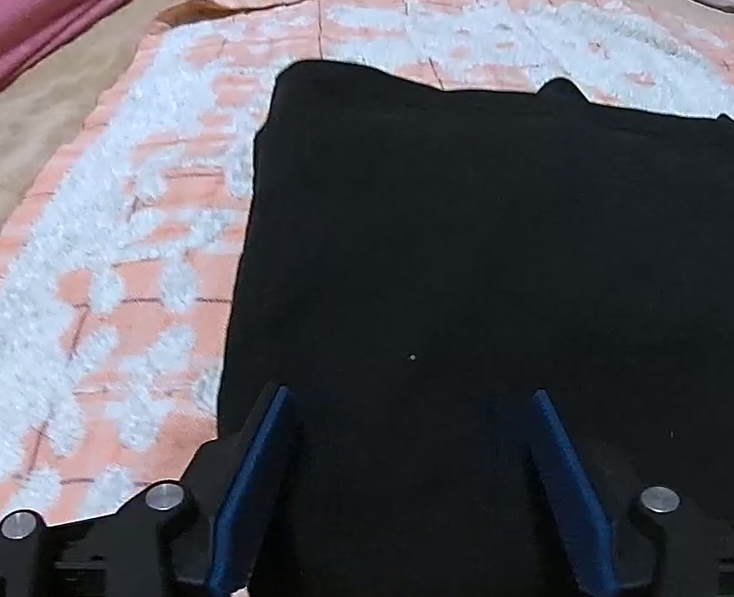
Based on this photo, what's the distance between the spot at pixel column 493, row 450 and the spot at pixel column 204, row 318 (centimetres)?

11.5 cm.

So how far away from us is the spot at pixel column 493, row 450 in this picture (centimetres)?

13.0 cm.

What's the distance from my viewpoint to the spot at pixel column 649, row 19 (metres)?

0.453 m.

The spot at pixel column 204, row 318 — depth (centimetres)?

18.9 cm.

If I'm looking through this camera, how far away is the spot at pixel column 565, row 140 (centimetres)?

21.6 cm.

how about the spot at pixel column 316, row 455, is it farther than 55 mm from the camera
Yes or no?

Yes.

